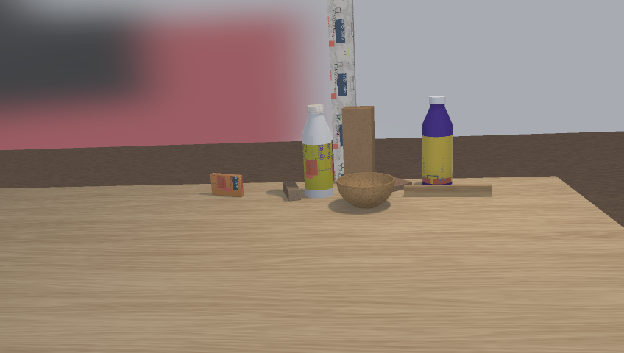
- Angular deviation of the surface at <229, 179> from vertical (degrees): 1
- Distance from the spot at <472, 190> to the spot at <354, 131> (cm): 25
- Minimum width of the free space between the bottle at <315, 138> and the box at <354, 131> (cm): 5
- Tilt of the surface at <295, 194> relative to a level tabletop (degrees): 90
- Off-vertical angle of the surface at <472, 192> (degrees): 0
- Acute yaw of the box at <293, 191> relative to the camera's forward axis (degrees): 11
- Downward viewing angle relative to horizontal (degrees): 14
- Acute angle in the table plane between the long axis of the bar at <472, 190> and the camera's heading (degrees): 80
